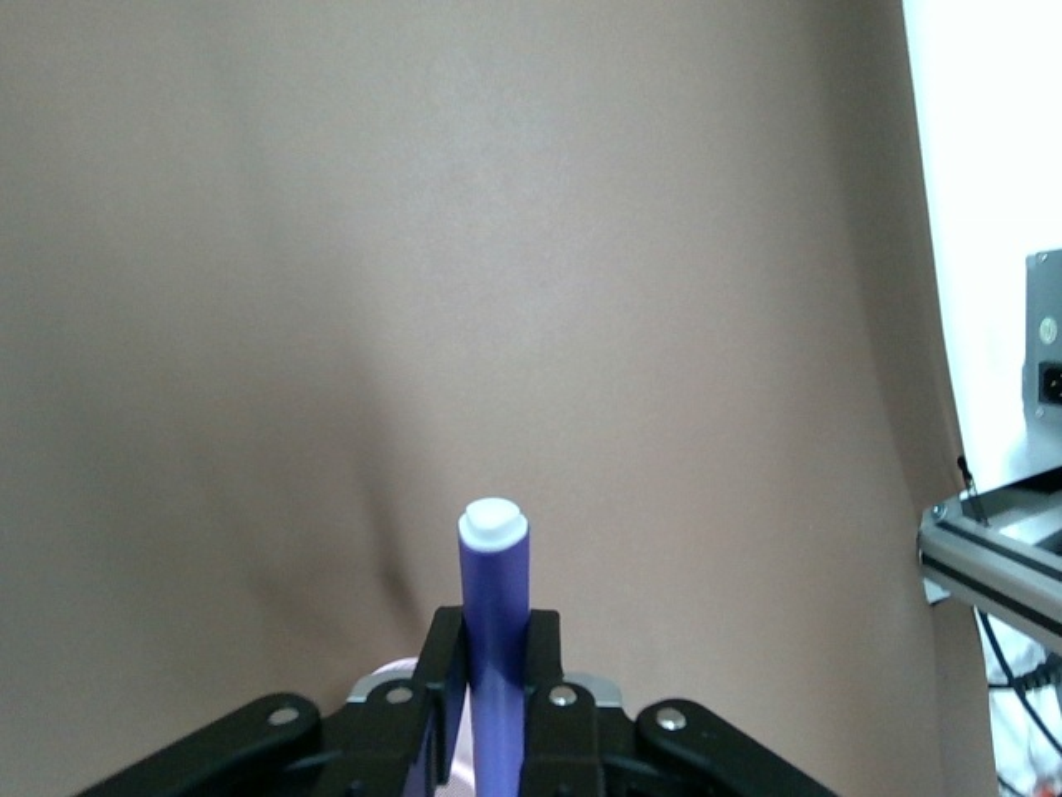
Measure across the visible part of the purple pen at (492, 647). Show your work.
Actual size ≈ 1.2 cm
Edges: (470, 647), (525, 647)
Size in the image = 525 - 470 = 55 px
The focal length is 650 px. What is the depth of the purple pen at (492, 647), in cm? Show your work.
Distance from the camera = focal length * actual size / size in the image = 650 * 1.2 / 55 = 14.2 cm
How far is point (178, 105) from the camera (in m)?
0.331
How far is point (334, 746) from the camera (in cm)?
10.5
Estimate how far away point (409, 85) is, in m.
0.348
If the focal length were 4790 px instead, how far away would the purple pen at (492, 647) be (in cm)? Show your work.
Distance from the camera = focal length * actual size / size in the image = 4790 * 1.2 / 55 = 104.5 cm
